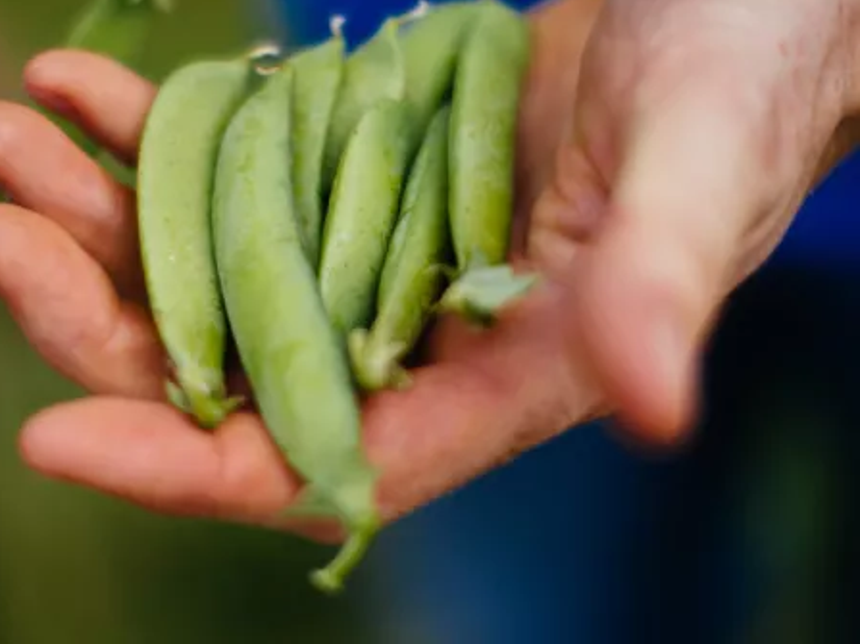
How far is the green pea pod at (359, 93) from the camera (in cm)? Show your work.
Opposite edges: (396, 19), (325, 193)
Real size ≈ 3.4 cm
Apparent size = √((396 − 325)² + (193 − 19)²) = 188 px
Focal length ≈ 2840 px
Depth = focal length × real size / apparent size = 2840 × 3.4 / 188 = 51.4 cm
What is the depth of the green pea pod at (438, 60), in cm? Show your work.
Opposite edges: (462, 1), (415, 137)
Real size ≈ 2.7 cm
Apparent size = √((462 − 415)² + (137 − 1)²) = 144 px
Depth = focal length × real size / apparent size = 2840 × 2.7 / 144 = 53.3 cm
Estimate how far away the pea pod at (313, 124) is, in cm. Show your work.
Opposite edges: (340, 15), (312, 264)
Real size ≈ 4.5 cm
Apparent size = √((340 − 312)² + (264 − 15)²) = 251 px
Depth = focal length × real size / apparent size = 2840 × 4.5 / 251 = 50.9 cm
